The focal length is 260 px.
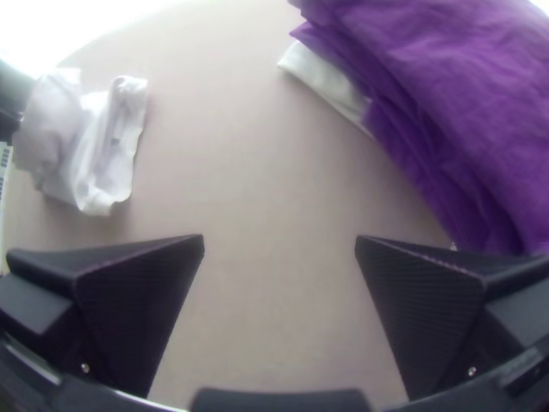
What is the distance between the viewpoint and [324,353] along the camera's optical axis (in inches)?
7.99

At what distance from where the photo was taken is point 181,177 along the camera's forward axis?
0.27 metres

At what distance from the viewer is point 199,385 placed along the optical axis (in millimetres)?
232

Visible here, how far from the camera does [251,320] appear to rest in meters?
0.23

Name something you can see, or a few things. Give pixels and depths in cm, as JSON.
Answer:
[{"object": "t-shirt", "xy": [105, 144], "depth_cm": 29.3}]

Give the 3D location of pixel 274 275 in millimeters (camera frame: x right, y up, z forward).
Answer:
(0, -61, 224)

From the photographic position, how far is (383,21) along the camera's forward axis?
0.11 m

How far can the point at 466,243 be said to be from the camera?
0.467 feet

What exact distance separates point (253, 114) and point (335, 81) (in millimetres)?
90

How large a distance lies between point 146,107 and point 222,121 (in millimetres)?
128

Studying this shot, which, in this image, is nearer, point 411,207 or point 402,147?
point 402,147

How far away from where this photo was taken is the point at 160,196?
0.888ft

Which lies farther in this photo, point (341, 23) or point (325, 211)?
point (325, 211)

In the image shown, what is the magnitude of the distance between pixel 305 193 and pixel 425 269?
166 millimetres

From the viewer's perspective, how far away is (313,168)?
0.23 metres

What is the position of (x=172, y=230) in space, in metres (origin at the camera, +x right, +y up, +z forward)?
(-0.106, -0.028, 0.260)

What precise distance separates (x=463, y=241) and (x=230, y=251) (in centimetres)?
19.4

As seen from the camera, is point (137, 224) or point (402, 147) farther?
point (137, 224)
